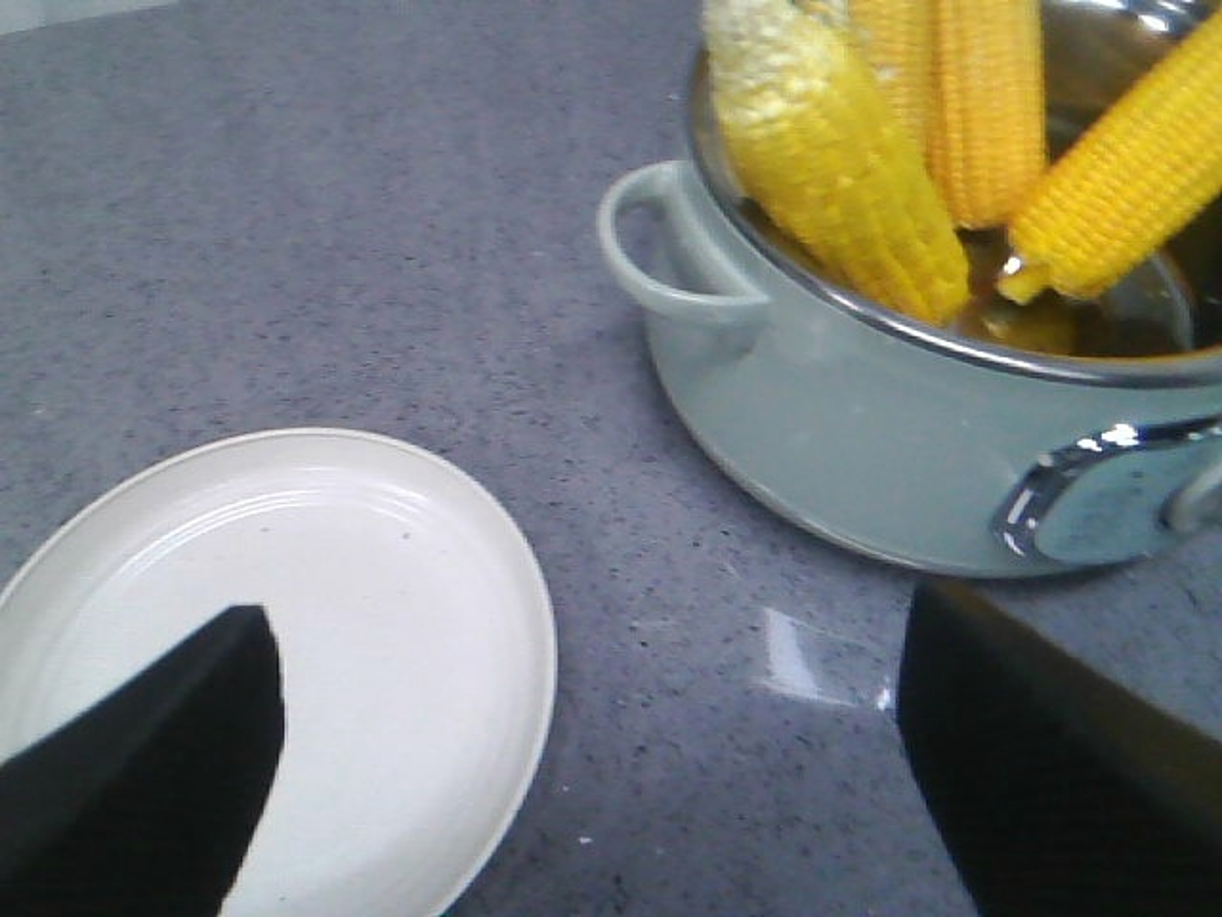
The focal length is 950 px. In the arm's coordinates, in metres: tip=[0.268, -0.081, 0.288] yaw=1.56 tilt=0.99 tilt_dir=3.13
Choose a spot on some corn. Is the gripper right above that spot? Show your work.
Corn: at (825, 157)
Going straight down, the gripper lands at: (570, 913)
Offset right in the picture ~ 0.067 m
Offset up in the picture ~ 0.168 m
Picture right, in the arm's axes = (cos(yaw), sin(yaw)) = (cos(1.56), sin(1.56)) = (0.011, 1.000)
Picture up, in the arm's axes = (-sin(yaw), cos(yaw)) = (-1.000, 0.011)
Move = offset right * picture right + offset up * picture up = 0.067 * (0.011, 1.000) + 0.168 * (-1.000, 0.011) = (-0.167, 0.069) m
Target = tip + move = (0.268, -0.081) + (-0.167, 0.069) = (0.101, -0.012) m
Distance to move = sqrt((-0.167)**2 + 0.069**2) = 0.181 m
Lined up (within 0.02 m)? 0.181 >= 0.02, so no
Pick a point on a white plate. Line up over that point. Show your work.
White plate: at (396, 581)
Going straight down, the gripper lands at: (570, 913)
Offset right in the picture ~ -0.066 m
Offset up in the picture ~ 0.107 m
Picture right, in the arm's axes = (cos(yaw), sin(yaw)) = (cos(1.56), sin(1.56)) = (0.011, 1.000)
Picture up, in the arm's axes = (-sin(yaw), cos(yaw)) = (-1.000, 0.011)
Move = offset right * picture right + offset up * picture up = -0.066 * (0.011, 1.000) + 0.107 * (-1.000, 0.011) = (-0.108, -0.065) m
Target = tip + move = (0.268, -0.081) + (-0.108, -0.065) = (0.160, -0.146) m
Distance to move = sqrt((-0.108)**2 + (-0.065)**2) = 0.126 m
Lined up before the move (within 0.02 m)? 0.126 >= 0.02, so no
